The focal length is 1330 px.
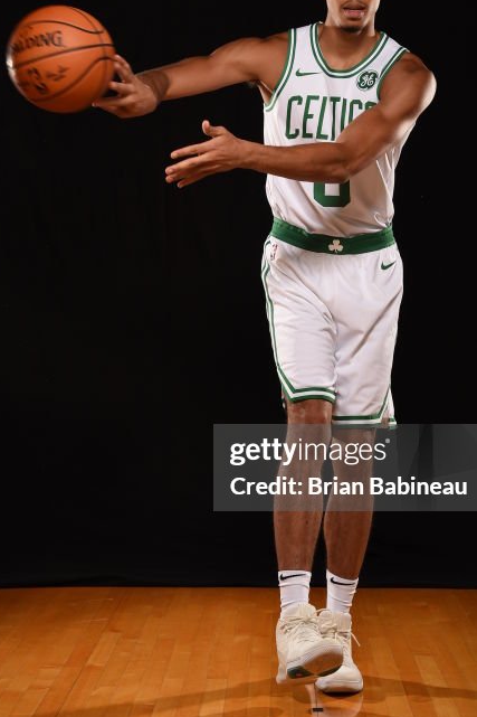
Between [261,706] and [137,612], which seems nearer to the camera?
[261,706]

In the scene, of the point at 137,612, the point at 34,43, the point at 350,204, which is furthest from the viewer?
the point at 137,612

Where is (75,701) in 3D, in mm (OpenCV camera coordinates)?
(-397, 836, 3333)

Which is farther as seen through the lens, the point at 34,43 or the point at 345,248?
the point at 345,248

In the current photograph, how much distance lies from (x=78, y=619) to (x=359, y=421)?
1.22 meters

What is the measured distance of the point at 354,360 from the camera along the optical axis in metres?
3.52

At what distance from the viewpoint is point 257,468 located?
15.2 feet

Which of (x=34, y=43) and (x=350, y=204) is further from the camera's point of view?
(x=350, y=204)

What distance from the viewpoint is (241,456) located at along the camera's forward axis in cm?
464

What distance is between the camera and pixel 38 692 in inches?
134

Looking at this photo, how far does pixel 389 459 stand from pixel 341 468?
3.58 feet

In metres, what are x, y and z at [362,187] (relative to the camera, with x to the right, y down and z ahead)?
(0.33, -0.45, 3.49)

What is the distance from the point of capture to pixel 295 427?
135 inches

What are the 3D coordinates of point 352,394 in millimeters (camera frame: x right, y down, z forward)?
(301, 94, 3519)

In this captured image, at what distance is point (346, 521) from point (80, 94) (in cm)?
136

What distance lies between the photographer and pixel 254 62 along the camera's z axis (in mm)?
3512

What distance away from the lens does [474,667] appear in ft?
11.9

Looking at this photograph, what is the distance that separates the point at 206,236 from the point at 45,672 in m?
1.63

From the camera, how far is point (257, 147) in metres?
2.97

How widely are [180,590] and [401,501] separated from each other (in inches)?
32.3

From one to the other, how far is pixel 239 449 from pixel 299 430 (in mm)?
1225

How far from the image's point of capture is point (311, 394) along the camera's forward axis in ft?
11.3

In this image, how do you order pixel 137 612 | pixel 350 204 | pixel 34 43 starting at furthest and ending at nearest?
pixel 137 612 > pixel 350 204 > pixel 34 43
